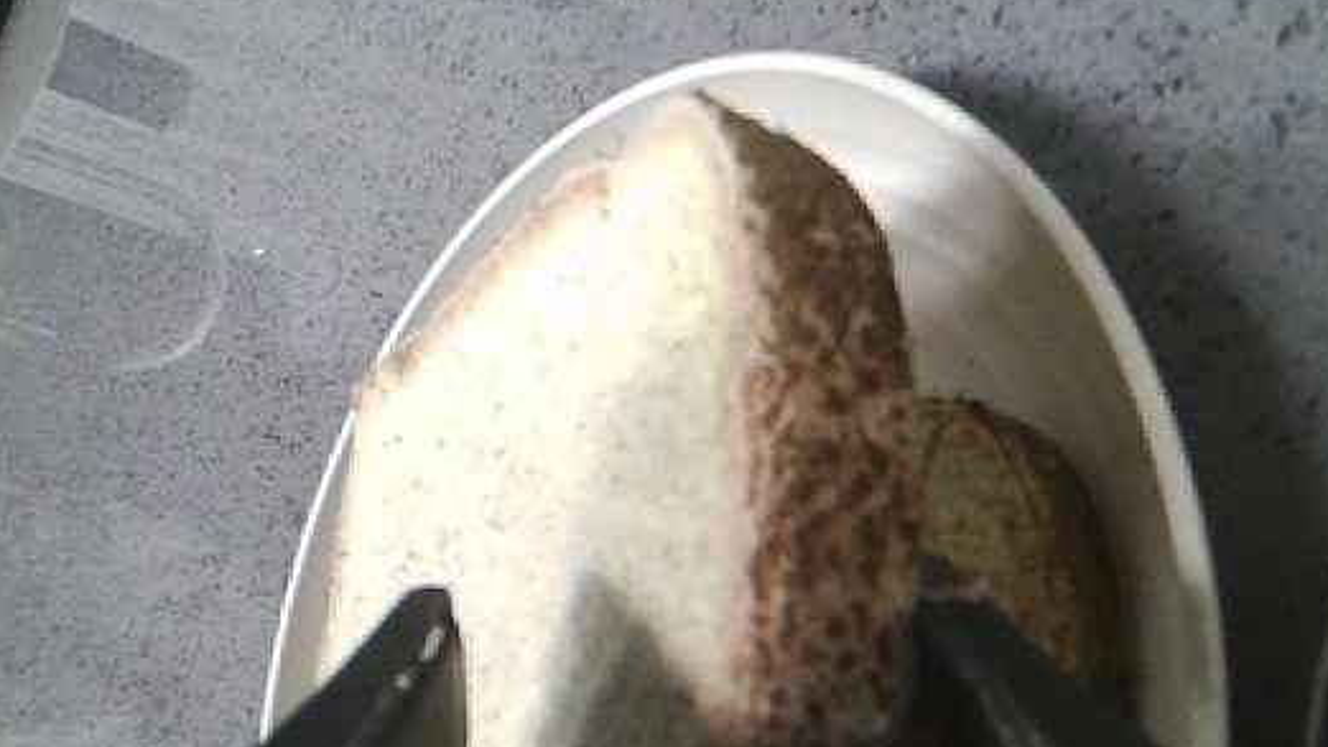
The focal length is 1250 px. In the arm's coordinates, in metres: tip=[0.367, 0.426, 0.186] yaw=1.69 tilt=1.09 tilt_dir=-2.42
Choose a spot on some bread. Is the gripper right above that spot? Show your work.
Bread: pixel (643, 442)
Where the gripper would land: (692, 667)
Gap right in the image ≈ 0.009 m (as if seen from straight overhead; perspective puts the point's pixel left of the landing spot)
Gap up in the image ≈ 0.016 m
Image right, in the arm's axes = (cos(yaw), sin(yaw)) = (cos(1.69), sin(1.69)) = (-0.119, 0.993)
Image up, in the arm's axes = (-sin(yaw), cos(yaw)) = (-0.993, -0.119)
Move = gap right × image right + gap up × image up = 0.009 × (-0.119, 0.993) + 0.016 × (-0.993, -0.119) = (-0.017, 0.007) m
Goal = tip + move = (0.367, 0.426) + (-0.017, 0.007) = (0.350, 0.433) m
Length of the move = √((-0.017)² + 0.007²) = 0.018 m
Lined up (within 0.02 m)? 0.018 < 0.02, so yes
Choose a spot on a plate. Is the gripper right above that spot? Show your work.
Plate: pixel (1015, 314)
Where the gripper would land: (692, 667)
Gap right in the image ≈ 0.008 m
Gap up in the image ≈ 0.051 m
Image right, in the arm's axes = (cos(yaw), sin(yaw)) = (cos(1.69), sin(1.69)) = (-0.119, 0.993)
Image up, in the arm's axes = (-sin(yaw), cos(yaw)) = (-0.993, -0.119)
Move = gap right × image right + gap up × image up = 0.008 × (-0.119, 0.993) + 0.051 × (-0.993, -0.119) = (-0.052, 0.002) m
Goal = tip + move = (0.367, 0.426) + (-0.052, 0.002) = (0.315, 0.428) m
Length of the move = √((-0.052)² + 0.002²) = 0.052 m
Lined up (within 0.02 m)? 0.052 ≥ 0.02, so no
